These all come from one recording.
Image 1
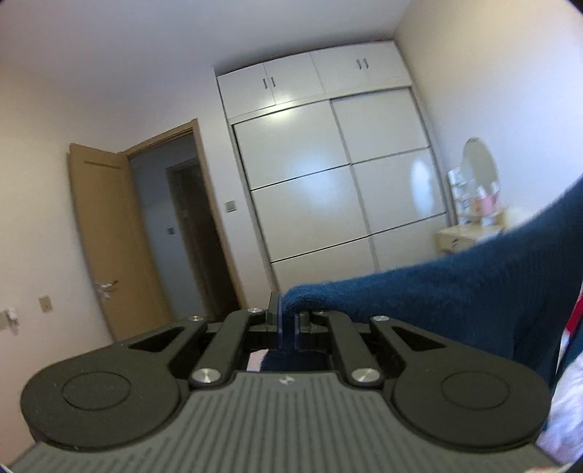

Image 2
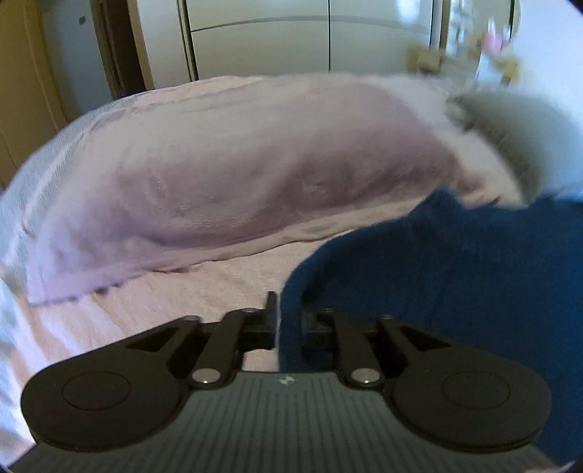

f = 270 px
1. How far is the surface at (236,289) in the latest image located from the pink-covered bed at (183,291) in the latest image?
0.06 metres.
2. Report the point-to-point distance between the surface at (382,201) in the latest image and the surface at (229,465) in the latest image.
0.36 metres.
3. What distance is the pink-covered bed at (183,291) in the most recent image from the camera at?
0.27 metres.
